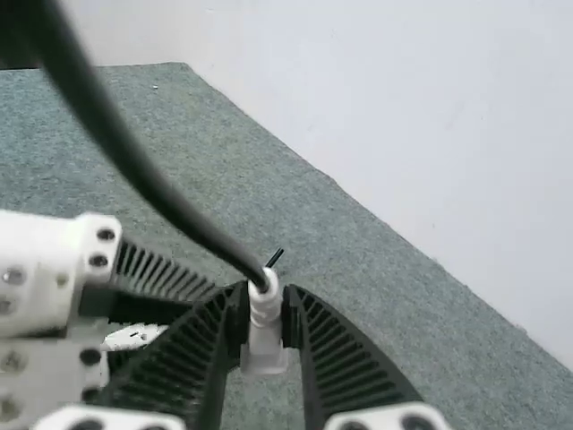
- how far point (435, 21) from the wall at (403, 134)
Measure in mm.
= 128
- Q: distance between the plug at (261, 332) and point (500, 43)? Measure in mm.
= 411
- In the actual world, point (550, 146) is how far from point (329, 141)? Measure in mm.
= 272
